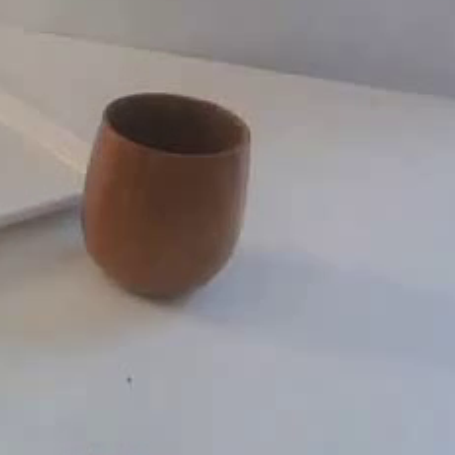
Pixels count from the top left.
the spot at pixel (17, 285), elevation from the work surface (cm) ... 0.0
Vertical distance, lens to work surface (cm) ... 24.7
